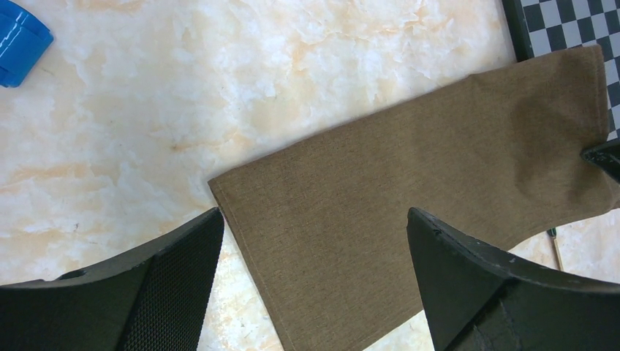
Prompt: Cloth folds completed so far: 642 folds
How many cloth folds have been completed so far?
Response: 642 folds

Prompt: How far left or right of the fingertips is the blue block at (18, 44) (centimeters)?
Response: Just about 21 centimeters left.

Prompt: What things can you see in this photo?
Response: A brown cloth, a blue plastic object, a checkered board, a thin stick and dark gripper fingers.

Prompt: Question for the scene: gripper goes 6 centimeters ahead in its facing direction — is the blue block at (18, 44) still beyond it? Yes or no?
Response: Yes.

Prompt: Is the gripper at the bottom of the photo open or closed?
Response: The gripper is open, with a gap between its two fingers.

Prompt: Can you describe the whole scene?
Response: A brown cloth lies on a pale, marble-patterned surface, with two dark gripper fingers reaching in from the bottom. A blue plastic object is in the top left corner, and part of a black and grey checkered board is at the top right. Another dark, pointed object touches the cloth at the right edge.

